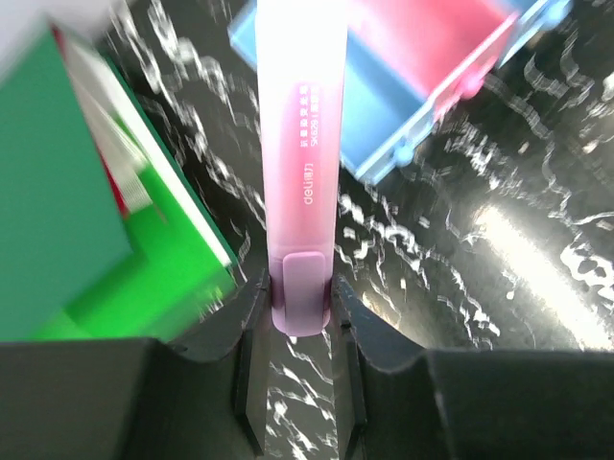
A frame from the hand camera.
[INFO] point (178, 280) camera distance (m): 0.411
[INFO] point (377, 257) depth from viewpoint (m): 0.353
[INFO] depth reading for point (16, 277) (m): 0.315
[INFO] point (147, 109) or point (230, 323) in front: point (230, 323)
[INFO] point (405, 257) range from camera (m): 0.346
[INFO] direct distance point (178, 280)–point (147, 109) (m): 0.198
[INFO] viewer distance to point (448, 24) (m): 0.325
